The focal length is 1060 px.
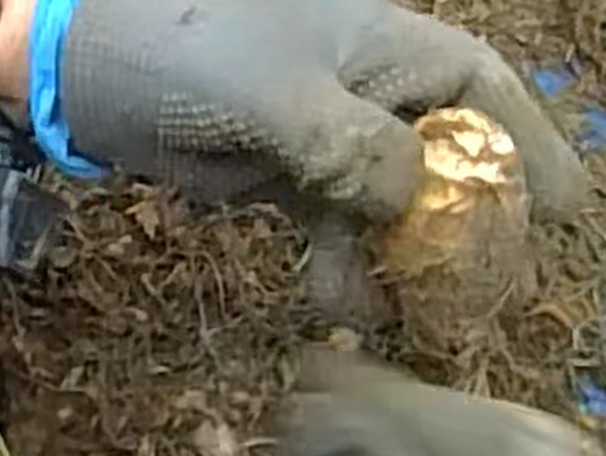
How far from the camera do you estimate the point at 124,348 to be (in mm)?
428

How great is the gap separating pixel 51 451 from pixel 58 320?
0.051 m

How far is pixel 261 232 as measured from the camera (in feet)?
1.399

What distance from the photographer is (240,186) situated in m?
0.324

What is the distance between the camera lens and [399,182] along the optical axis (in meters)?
0.256

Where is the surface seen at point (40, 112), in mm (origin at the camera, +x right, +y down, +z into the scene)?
(-77, -34, 306)

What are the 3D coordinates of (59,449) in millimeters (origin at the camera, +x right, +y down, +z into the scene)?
(-96, 87, 424)

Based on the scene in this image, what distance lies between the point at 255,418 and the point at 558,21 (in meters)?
0.231

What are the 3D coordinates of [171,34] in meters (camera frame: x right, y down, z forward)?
(-0.036, -0.052, 0.283)

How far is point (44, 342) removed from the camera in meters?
0.427

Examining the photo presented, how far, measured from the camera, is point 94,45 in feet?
0.950

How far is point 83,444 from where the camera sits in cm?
42.1

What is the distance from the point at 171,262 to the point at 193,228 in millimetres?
16

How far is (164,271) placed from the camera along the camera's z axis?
0.428 meters

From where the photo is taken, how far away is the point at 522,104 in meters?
0.291
